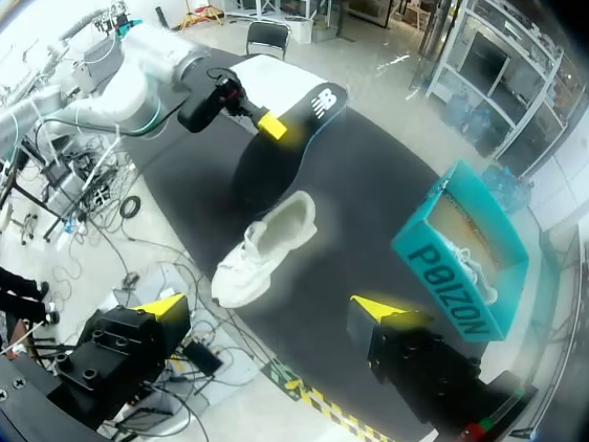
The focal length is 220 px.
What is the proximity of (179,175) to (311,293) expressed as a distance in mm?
480

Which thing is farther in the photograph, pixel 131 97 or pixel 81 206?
pixel 81 206

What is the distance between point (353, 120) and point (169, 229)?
49.45 inches

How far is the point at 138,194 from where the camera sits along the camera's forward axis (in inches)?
54.21

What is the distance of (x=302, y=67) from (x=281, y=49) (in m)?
1.247

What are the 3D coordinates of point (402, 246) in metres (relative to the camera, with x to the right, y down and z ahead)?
(0.260, 0.061, 0.482)

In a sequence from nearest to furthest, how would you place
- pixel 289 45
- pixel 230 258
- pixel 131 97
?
pixel 131 97, pixel 230 258, pixel 289 45

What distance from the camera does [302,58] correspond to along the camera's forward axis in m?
2.269

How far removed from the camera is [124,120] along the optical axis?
29.1 centimetres

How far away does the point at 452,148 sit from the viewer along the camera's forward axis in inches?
70.49

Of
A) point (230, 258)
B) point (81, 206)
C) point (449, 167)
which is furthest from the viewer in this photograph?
point (449, 167)

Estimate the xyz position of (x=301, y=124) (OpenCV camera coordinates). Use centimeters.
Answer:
(1.2, -14.3, 30.7)

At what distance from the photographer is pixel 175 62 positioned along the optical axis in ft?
0.791

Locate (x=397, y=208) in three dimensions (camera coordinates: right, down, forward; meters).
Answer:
(0.285, -0.032, 0.564)

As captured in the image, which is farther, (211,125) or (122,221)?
(122,221)

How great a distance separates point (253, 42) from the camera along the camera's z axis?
1161 mm

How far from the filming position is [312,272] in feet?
1.596

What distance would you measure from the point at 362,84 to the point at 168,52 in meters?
2.458

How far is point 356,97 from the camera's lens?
197.5cm

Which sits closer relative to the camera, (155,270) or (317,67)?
(155,270)

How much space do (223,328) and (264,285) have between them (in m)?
0.762

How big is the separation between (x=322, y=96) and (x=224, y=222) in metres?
0.362

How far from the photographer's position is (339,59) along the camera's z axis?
7.607ft
